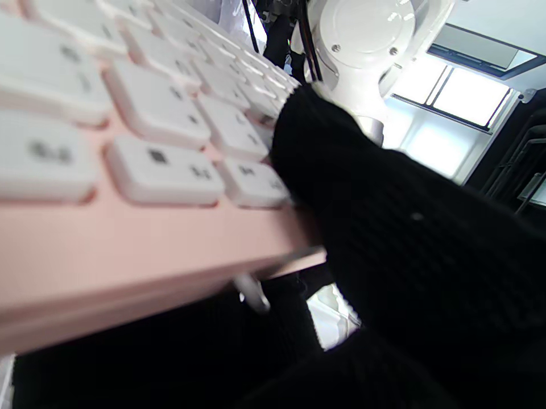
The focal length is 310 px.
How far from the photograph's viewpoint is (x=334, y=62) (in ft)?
0.884

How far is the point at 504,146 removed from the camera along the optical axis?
145.72 inches

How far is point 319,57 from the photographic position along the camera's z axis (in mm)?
275

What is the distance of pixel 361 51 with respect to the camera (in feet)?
0.874

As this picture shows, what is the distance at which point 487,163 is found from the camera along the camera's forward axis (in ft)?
12.357

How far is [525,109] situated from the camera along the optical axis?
361.6 centimetres

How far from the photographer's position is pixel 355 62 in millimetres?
269
